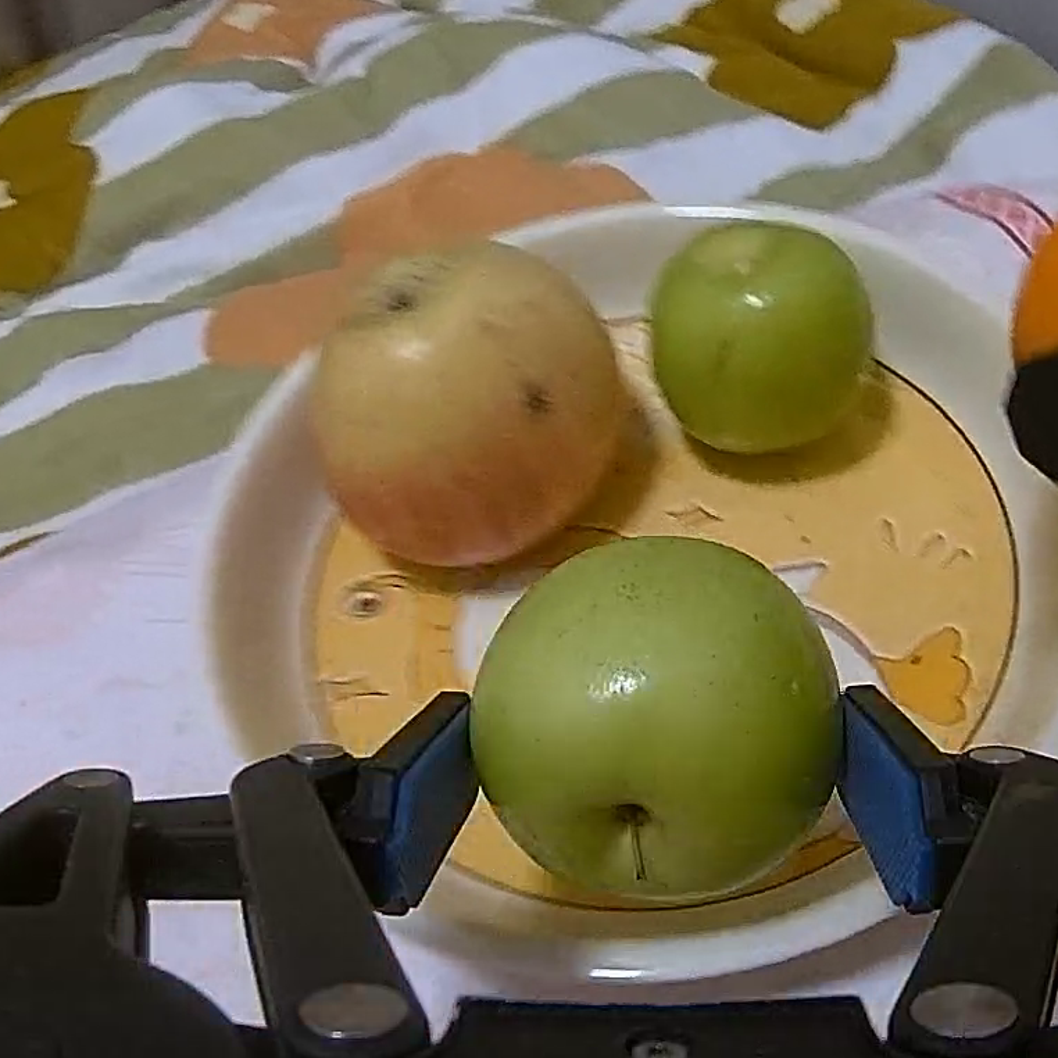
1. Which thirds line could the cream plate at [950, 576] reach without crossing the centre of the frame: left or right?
Right
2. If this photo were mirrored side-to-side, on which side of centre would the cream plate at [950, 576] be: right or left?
Left
